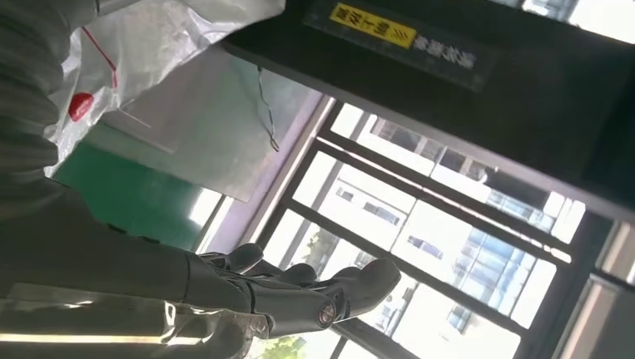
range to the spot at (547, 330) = 2.0 meters
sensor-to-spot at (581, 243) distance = 2.1 meters
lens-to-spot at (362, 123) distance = 2.6 meters
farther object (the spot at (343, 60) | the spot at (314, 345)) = the spot at (314, 345)
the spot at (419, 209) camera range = 2.4 meters
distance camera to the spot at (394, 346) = 2.1 meters
